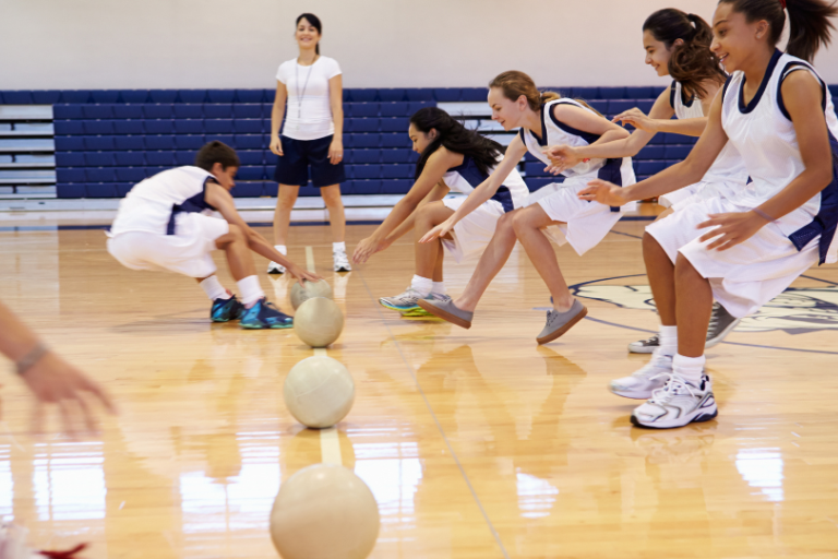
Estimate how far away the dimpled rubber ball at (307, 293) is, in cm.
413.3
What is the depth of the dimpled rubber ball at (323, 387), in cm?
238.1
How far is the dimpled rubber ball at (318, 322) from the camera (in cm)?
346.3
